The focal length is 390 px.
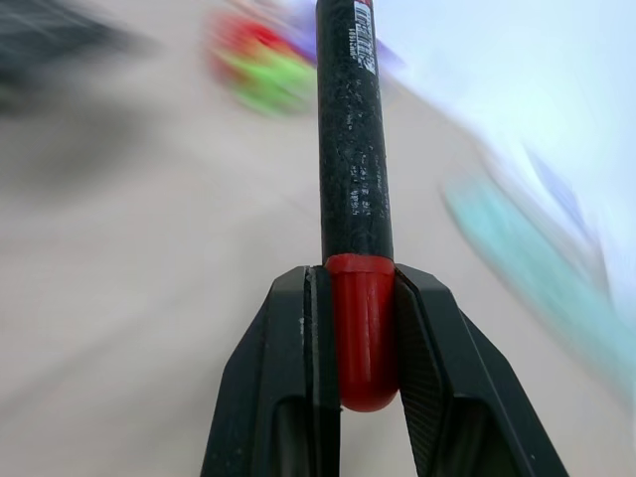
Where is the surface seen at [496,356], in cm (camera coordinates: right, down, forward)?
(3.1, 2.0, 6.6)

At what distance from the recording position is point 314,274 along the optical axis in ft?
0.28

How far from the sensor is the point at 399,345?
0.267 ft

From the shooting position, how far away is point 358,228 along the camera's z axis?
0.09 meters

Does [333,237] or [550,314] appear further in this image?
[550,314]

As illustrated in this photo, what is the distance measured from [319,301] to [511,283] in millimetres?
298

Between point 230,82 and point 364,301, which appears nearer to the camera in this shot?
point 364,301

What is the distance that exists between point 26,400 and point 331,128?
161mm

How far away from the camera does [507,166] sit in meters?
0.45

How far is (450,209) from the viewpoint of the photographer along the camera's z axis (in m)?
0.37

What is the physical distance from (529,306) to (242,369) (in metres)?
0.31

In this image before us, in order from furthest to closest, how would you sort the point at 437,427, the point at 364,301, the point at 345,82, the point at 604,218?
the point at 604,218 > the point at 345,82 > the point at 364,301 > the point at 437,427

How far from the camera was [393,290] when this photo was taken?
8.8 centimetres

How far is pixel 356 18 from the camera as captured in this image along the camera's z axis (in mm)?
115

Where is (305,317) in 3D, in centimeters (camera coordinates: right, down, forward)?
(-0.1, 1.4, 7.2)

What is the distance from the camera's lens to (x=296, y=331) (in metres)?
0.07

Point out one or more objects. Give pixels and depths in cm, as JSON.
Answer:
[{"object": "marker", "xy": [353, 149], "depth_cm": 10.1}]

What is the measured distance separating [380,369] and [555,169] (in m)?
0.49
